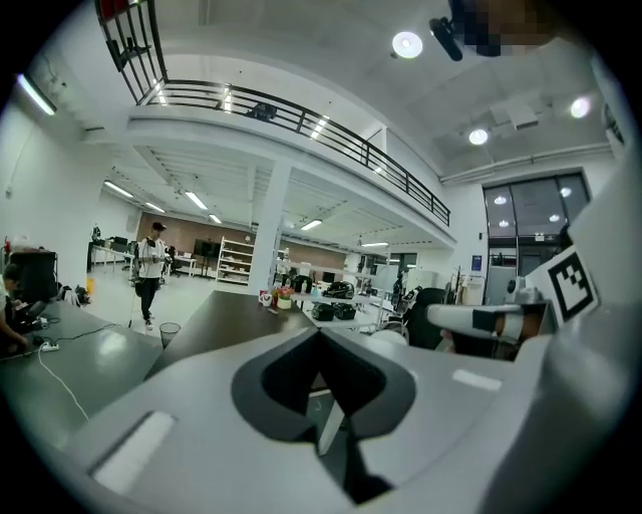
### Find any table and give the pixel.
column 216, row 322

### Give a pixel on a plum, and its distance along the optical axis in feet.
not in the image

